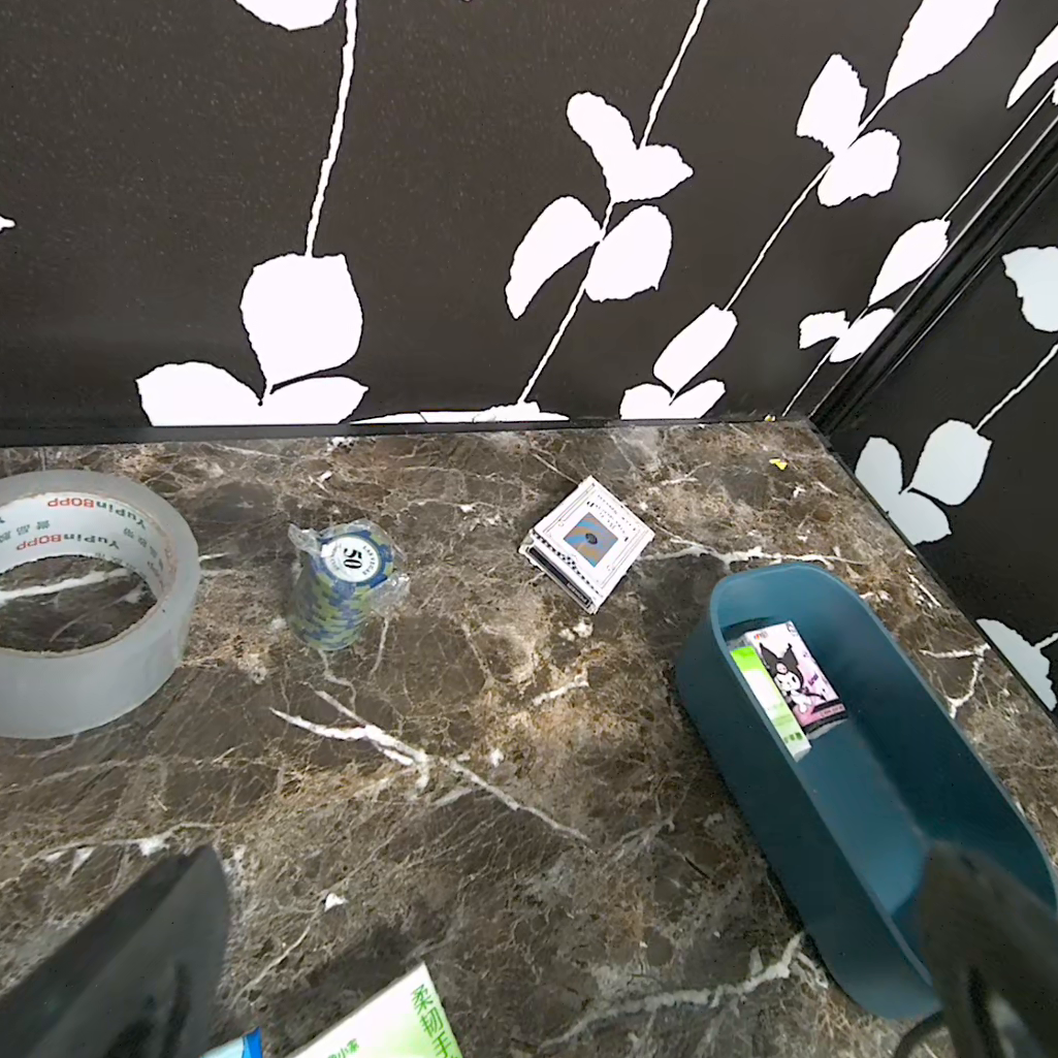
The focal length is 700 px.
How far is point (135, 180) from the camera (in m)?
0.33
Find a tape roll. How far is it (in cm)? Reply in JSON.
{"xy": [35, 516], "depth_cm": 30.8}
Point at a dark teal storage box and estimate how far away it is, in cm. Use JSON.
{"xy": [888, 787], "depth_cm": 48.8}
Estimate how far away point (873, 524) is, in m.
0.75
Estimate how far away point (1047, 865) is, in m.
0.41
